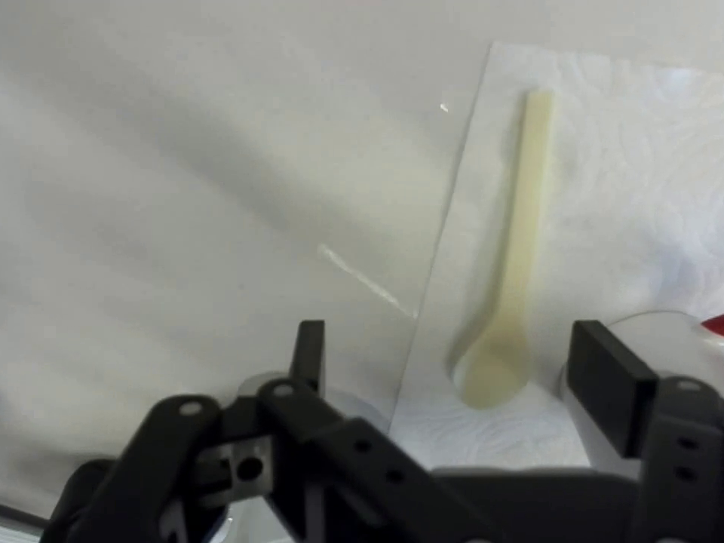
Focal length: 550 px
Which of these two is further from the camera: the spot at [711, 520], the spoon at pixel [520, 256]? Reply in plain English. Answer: It's the spoon at pixel [520, 256].
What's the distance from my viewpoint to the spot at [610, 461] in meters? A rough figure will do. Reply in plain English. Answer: Somewhere near 0.22m.
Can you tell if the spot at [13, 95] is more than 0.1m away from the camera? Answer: Yep
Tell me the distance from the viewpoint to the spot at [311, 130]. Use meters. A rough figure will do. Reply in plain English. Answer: Depth: 0.19m.
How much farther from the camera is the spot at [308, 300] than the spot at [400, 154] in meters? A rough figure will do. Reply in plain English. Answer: About 0.04m further away.
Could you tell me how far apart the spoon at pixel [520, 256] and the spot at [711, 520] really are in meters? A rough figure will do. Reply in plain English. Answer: I get 0.15m.
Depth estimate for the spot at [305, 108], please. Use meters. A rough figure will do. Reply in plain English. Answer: Roughly 0.18m.
